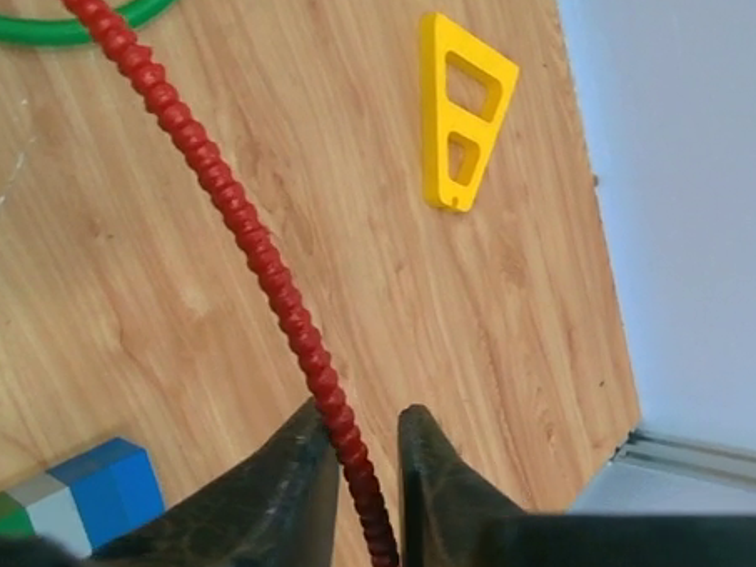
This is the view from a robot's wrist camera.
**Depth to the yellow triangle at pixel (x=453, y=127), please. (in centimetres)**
I'd say 49.8 centimetres.

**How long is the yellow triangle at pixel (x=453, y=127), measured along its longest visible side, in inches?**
4.8 inches or so.

